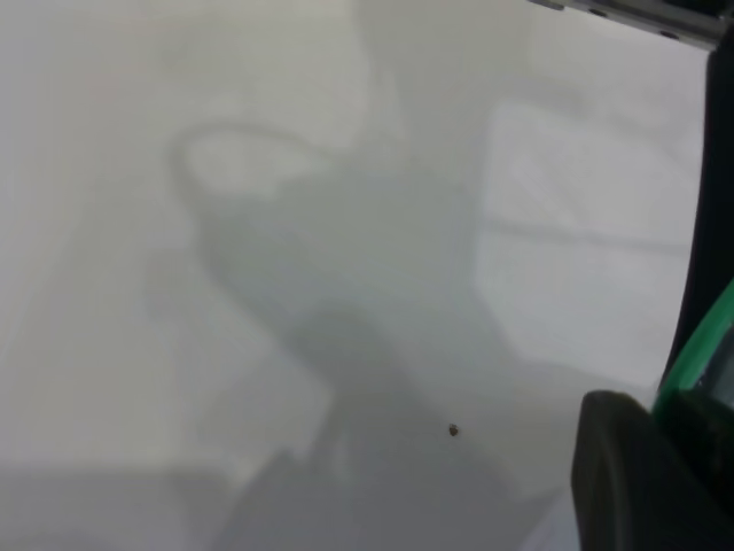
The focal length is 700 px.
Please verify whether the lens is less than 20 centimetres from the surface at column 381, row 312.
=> No
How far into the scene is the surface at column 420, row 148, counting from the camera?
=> Close to 35.1 centimetres.
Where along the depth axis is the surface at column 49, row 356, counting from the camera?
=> It's about 25.8 centimetres away.
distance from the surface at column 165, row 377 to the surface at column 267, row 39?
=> approx 17.3 centimetres
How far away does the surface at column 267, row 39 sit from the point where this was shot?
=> Around 34.3 centimetres.
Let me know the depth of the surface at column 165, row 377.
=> That's 26.9 centimetres.
